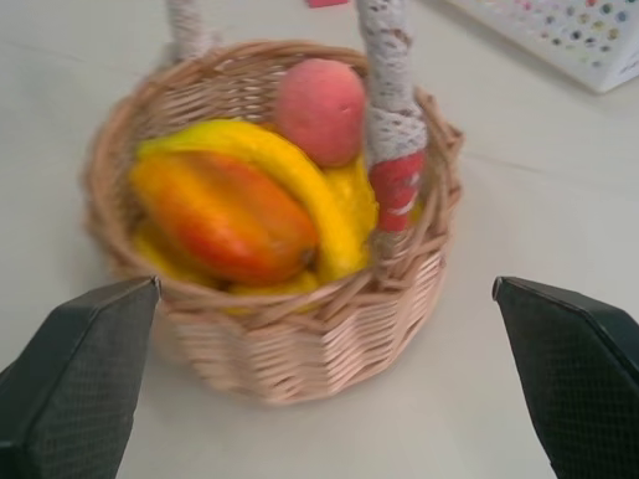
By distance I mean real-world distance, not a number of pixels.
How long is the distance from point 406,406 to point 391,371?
20 millimetres

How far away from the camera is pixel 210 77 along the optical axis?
0.29m

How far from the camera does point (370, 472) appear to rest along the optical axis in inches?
9.17

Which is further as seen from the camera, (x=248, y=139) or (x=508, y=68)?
(x=508, y=68)

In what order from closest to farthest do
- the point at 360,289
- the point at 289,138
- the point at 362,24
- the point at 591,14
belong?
the point at 362,24, the point at 360,289, the point at 289,138, the point at 591,14

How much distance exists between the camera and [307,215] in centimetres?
24.4

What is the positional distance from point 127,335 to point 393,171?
10.1 cm

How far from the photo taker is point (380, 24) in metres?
0.14

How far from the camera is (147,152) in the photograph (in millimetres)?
253

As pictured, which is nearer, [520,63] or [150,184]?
[150,184]

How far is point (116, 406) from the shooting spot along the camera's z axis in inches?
3.00

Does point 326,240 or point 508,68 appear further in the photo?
point 508,68

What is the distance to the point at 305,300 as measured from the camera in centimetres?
17.9

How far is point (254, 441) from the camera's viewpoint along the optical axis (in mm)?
242

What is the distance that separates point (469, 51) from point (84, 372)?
484 millimetres

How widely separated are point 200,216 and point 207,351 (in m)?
0.06

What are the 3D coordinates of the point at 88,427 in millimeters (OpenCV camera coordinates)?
(-32, 26, 66)

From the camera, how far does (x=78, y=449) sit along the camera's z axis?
0.206 ft

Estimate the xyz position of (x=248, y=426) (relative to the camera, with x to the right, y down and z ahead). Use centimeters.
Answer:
(-3.7, 9.6, 24.7)

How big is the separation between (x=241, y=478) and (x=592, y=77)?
1.368 feet

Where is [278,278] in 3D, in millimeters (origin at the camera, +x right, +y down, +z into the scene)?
(-19, 18, 230)

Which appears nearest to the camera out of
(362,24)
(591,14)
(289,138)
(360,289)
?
(362,24)
